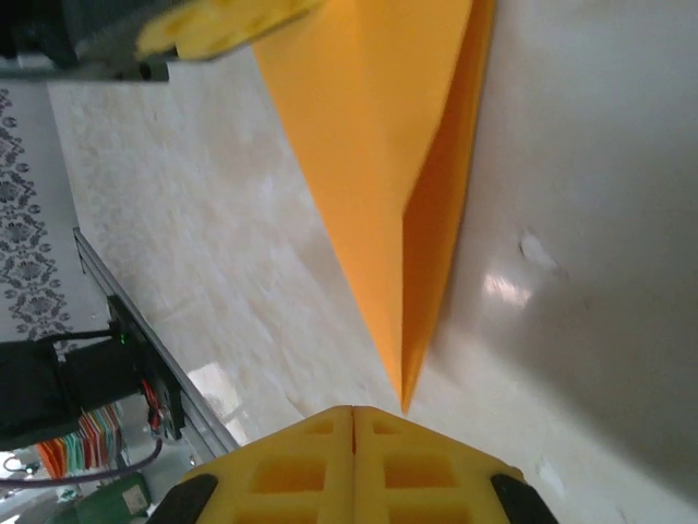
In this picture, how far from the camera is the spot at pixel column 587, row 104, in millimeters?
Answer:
75 mm
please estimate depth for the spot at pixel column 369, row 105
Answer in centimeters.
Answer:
11 cm
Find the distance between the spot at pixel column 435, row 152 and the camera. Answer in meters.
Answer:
0.10 m
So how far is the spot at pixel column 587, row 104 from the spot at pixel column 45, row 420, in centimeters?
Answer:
44 cm
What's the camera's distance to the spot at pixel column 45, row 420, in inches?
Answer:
14 in
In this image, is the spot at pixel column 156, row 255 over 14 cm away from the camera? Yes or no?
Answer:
yes
